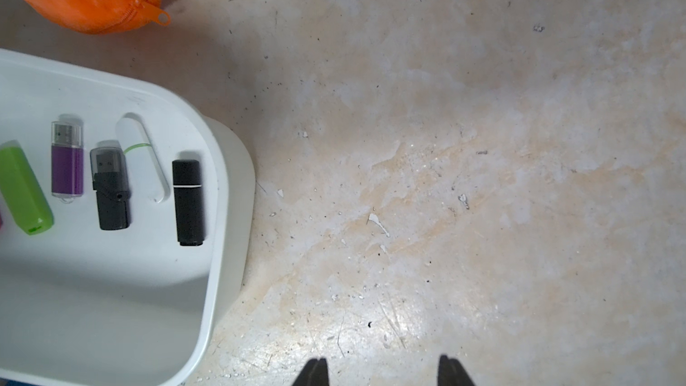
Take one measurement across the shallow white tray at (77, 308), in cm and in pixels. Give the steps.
Actual span ≈ 16.2 cm
Edges: (37, 384), (101, 72)
Apparent span = √((101 − 37)² + (384 − 72)²) = 318 px
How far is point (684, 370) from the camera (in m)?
0.23
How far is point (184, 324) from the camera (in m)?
0.22
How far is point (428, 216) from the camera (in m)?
0.22
